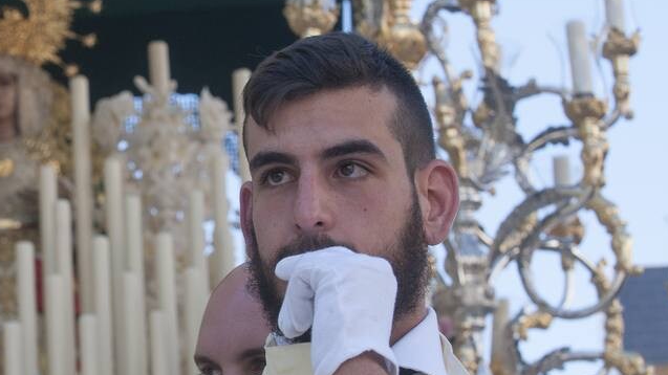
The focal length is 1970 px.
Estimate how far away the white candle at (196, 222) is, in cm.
543.8
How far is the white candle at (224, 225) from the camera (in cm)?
546.1
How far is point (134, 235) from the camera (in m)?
5.42
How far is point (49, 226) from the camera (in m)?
5.53
